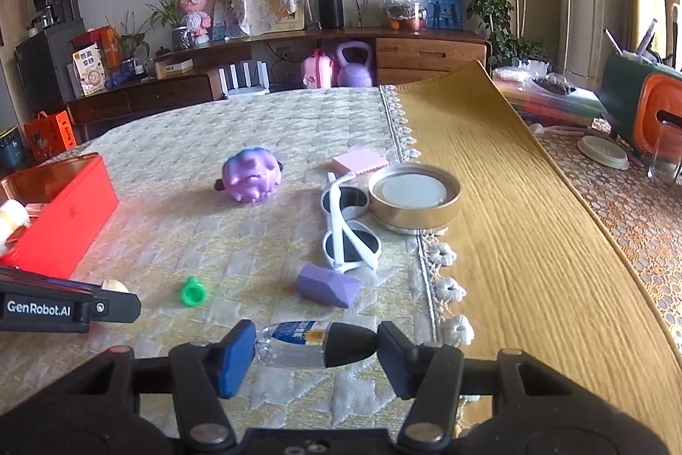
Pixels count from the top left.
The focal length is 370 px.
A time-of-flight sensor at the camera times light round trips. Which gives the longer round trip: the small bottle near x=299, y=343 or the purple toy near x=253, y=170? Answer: the purple toy
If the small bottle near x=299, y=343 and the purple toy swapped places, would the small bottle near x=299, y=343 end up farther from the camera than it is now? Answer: yes
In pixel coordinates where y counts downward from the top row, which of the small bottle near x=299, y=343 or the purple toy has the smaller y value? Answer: the purple toy
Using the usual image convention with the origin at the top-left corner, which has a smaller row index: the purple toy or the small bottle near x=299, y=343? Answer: the purple toy
